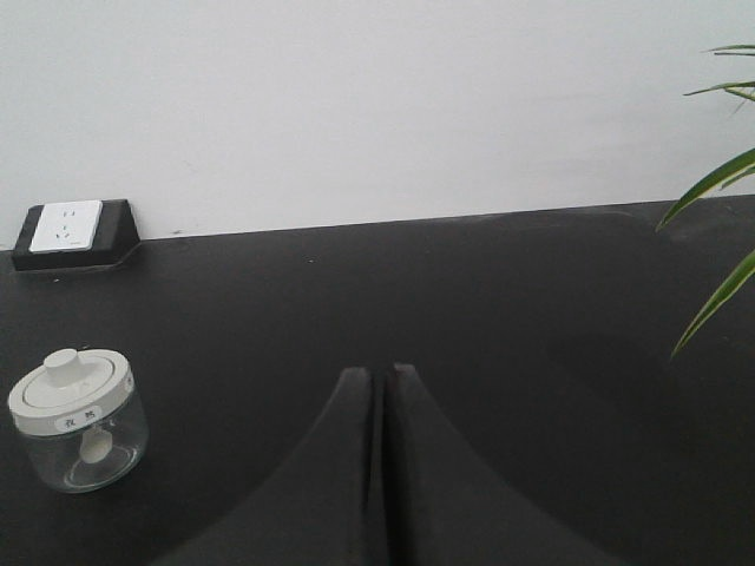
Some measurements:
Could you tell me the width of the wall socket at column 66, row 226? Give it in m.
0.091m.
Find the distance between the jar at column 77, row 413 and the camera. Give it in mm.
393mm.
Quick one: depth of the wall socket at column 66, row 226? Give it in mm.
840mm.
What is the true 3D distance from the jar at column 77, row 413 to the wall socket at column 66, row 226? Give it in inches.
20.9in.
